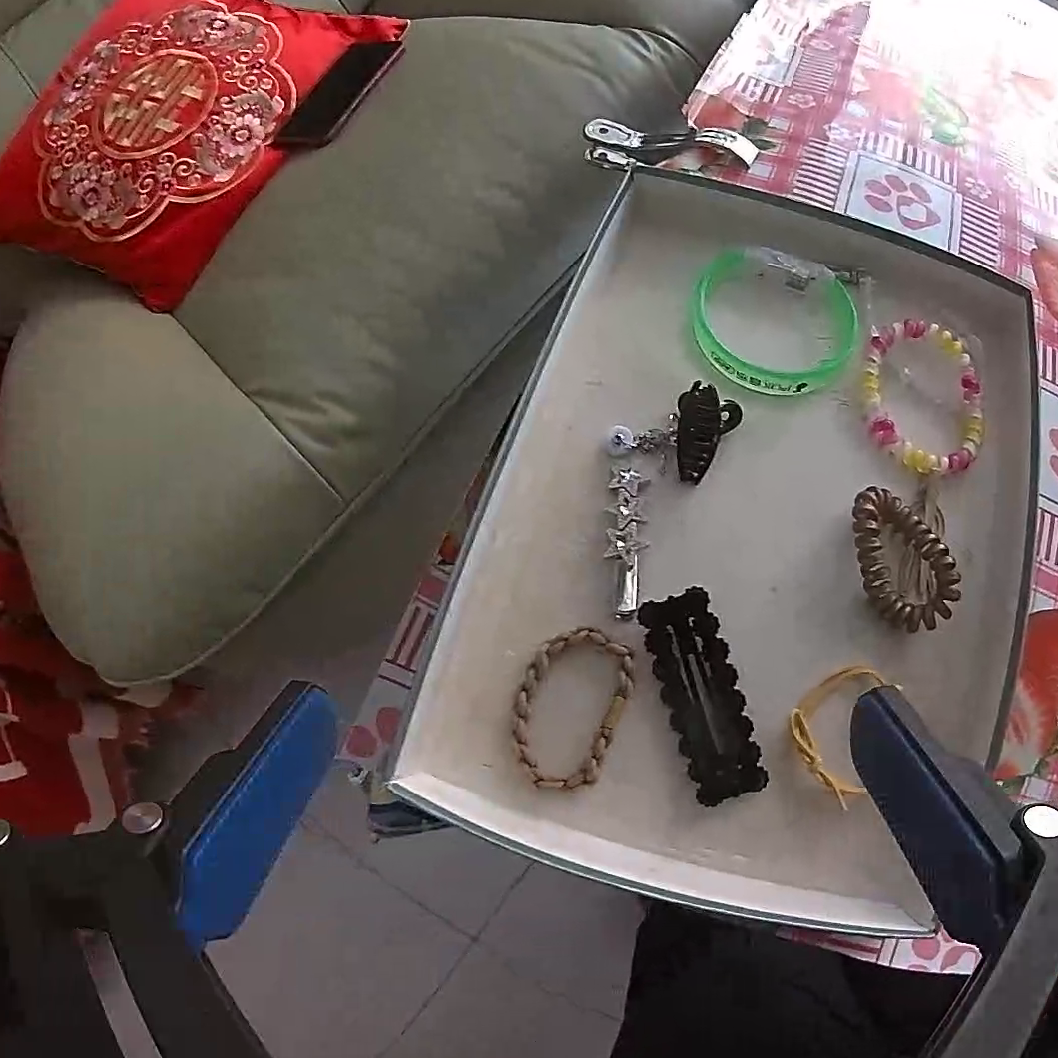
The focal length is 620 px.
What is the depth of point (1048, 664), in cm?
21.6
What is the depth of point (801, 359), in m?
0.260
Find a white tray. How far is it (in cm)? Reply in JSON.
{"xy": [1026, 468], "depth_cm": 21.5}
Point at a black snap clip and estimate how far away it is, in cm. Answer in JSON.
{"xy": [705, 698], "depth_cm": 21.6}
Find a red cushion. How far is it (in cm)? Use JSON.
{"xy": [156, 129], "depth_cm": 41.1}
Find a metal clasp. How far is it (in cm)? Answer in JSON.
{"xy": [635, 139], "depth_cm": 33.3}
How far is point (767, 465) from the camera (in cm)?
24.7
